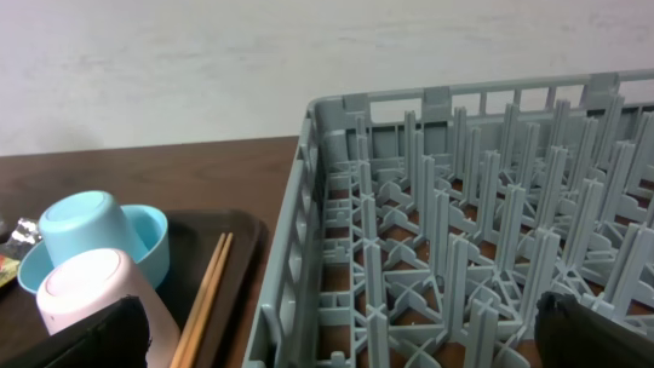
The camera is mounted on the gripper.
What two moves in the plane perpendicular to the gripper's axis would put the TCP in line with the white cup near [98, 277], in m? left 0.147 m, then down 0.082 m
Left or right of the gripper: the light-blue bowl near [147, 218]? left
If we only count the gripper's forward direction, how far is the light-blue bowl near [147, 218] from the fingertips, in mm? roughly 253 mm
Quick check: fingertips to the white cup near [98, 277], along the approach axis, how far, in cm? roughly 12.4 cm
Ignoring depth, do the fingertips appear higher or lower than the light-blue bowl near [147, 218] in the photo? lower
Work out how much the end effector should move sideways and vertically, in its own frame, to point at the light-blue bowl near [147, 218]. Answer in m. left 0.179 m, then down 0.112 m
